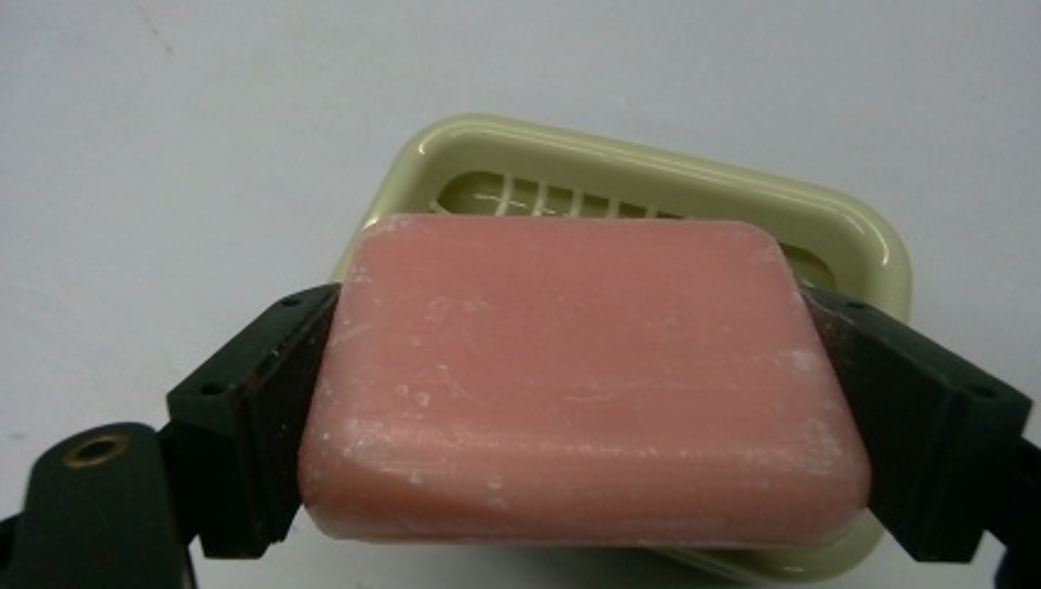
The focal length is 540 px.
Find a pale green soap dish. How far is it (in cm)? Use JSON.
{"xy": [487, 165], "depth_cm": 14.5}
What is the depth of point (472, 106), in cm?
18.6
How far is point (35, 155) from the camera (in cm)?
19.8
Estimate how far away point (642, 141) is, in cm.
17.3
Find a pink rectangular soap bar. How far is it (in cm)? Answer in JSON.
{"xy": [580, 396], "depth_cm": 6.7}
